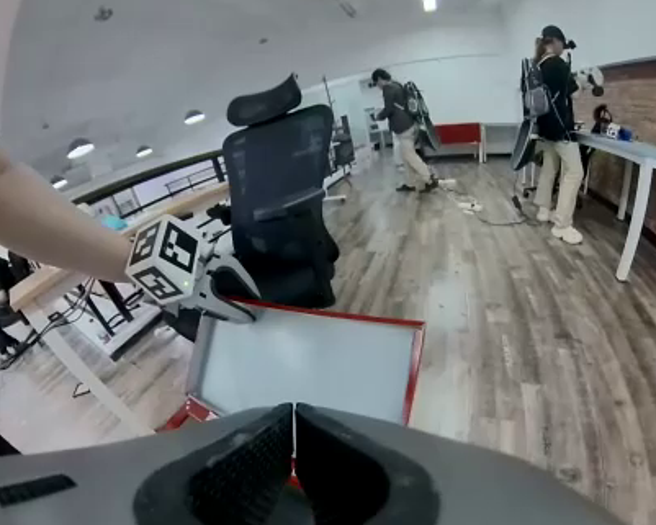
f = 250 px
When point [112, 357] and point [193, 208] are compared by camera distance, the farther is point [112, 357].
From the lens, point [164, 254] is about 24.2 cm away.
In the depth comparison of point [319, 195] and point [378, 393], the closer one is point [378, 393].
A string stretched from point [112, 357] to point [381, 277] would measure 186.0 cm.
